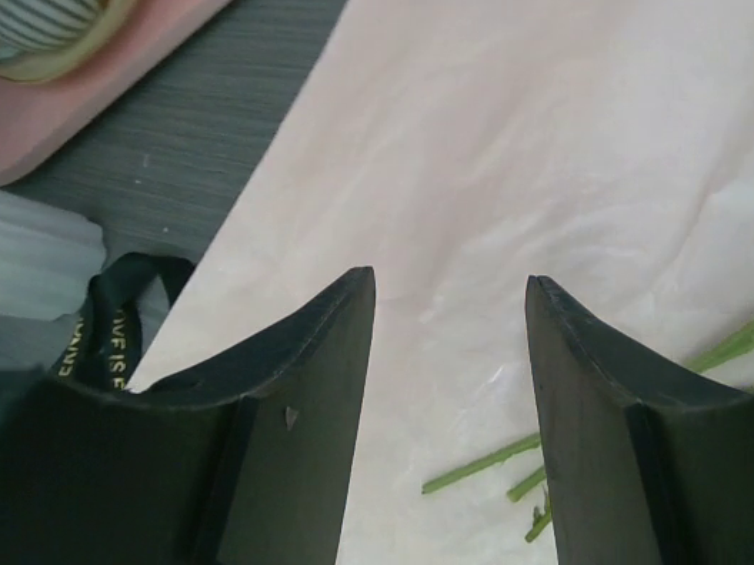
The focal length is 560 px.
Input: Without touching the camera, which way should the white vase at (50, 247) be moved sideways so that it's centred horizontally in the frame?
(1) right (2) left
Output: 1
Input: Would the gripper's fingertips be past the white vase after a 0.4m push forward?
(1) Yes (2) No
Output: 1
